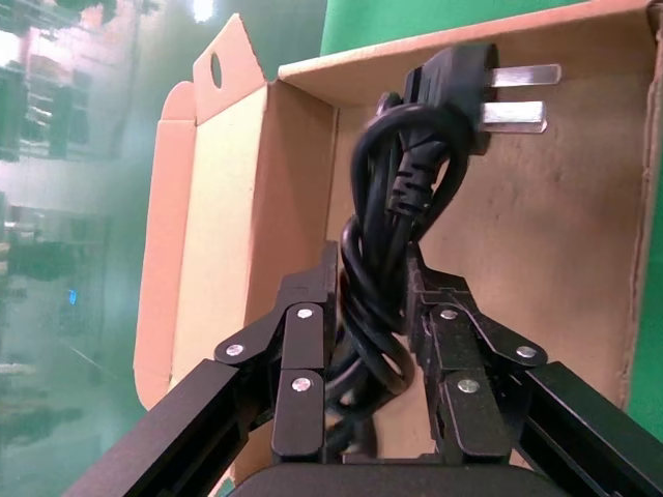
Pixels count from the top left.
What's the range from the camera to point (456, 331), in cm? Approx. 11.4 cm.
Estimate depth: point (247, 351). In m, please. Approx. 0.110 m.
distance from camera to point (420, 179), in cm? Approx. 14.1 cm.
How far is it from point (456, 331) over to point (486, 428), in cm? Approx. 3.3 cm.
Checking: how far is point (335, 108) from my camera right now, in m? Approx. 0.270 m.
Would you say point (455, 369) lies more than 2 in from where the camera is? Yep.
